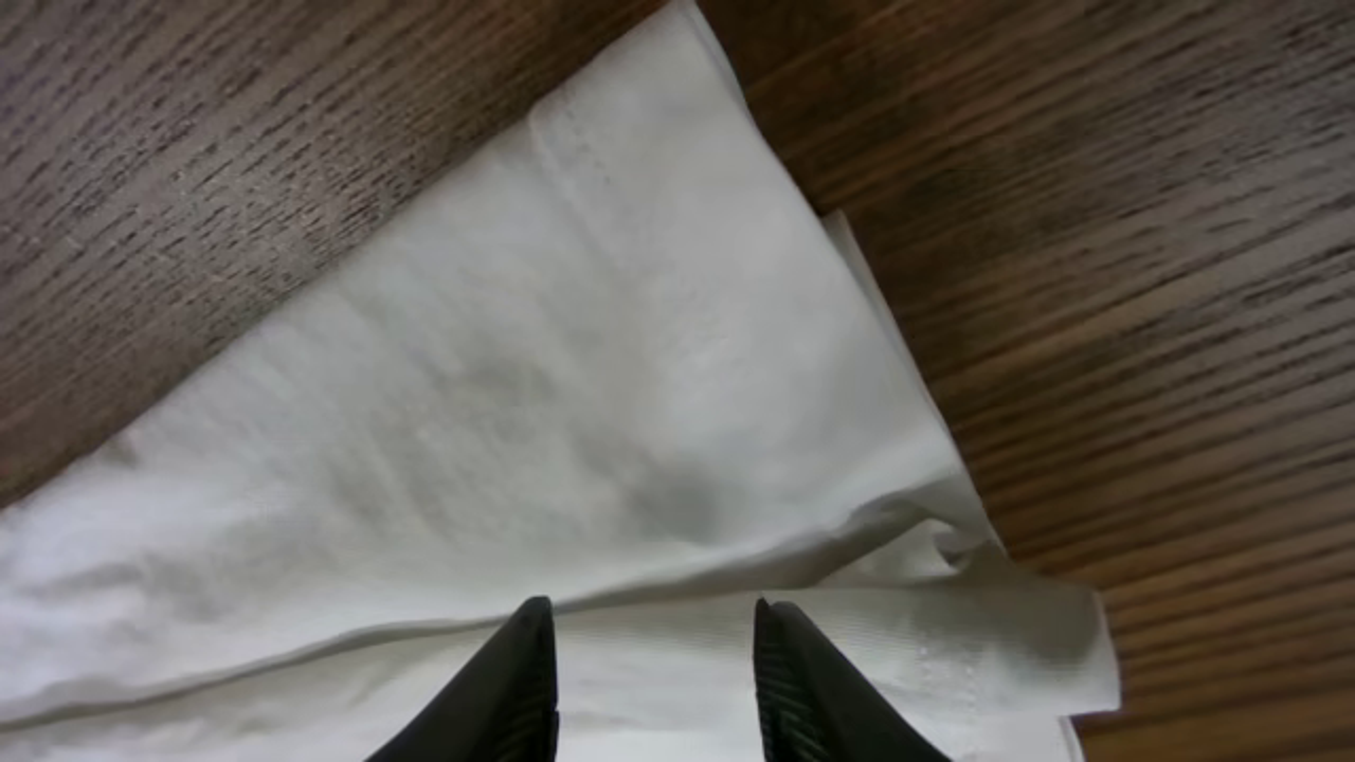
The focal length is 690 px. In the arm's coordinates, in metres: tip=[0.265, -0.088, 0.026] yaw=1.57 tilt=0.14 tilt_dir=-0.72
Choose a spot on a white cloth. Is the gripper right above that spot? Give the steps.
White cloth: pixel (581, 405)
Spot straight below the gripper: (687, 481)
Offset right in the image ≈ -0.019 m
Offset up in the image ≈ 0.014 m
Image right, in the arm's axes = (cos(yaw), sin(yaw)) = (cos(1.57), sin(1.57)) = (0.001, 1.000)
Image up, in the arm's axes = (-sin(yaw), cos(yaw)) = (-1.000, 0.001)
Move = offset right · image right + offset up · image up = -0.019 · (0.001, 1.000) + 0.014 · (-1.000, 0.001) = (-0.014, -0.019) m
New position = tip + move = (0.265, -0.088) + (-0.014, -0.019) = (0.251, -0.107) m
Distance to move = √((-0.014)² + (-0.019)²) = 0.024 m
Lined up (within 0.02 m)? 0.024 ≥ 0.02, so no
